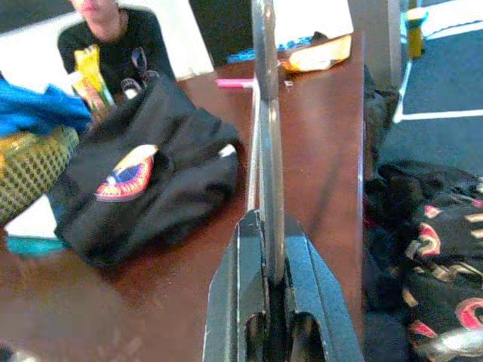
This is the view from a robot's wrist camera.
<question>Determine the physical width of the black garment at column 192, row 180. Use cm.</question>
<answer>19.9 centimetres.</answer>
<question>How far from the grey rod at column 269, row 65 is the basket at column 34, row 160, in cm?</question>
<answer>46.4 centimetres.</answer>
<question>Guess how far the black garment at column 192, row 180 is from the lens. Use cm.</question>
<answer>27.0 centimetres.</answer>
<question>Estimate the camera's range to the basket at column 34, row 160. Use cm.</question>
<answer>42.1 centimetres.</answer>
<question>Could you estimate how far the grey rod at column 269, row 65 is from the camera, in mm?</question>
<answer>62 millimetres.</answer>
